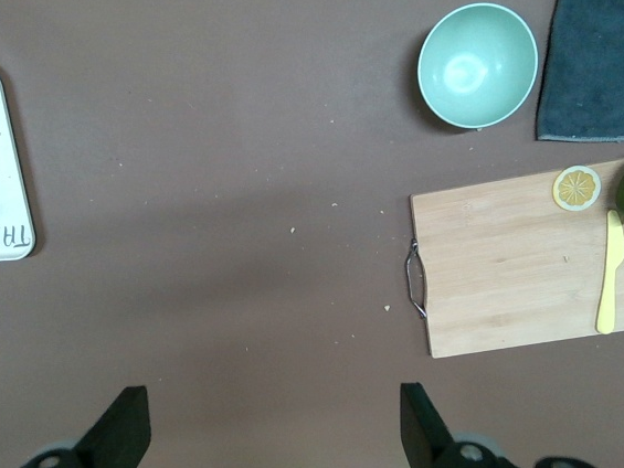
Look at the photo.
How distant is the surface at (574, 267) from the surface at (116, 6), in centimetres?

68.3 centimetres

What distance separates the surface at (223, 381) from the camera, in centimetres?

63.6 centimetres

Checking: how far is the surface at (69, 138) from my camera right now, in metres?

0.562 metres

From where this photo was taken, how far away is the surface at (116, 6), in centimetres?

52.5 centimetres

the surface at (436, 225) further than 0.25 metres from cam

Yep

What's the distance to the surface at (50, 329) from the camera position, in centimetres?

62.3 centimetres

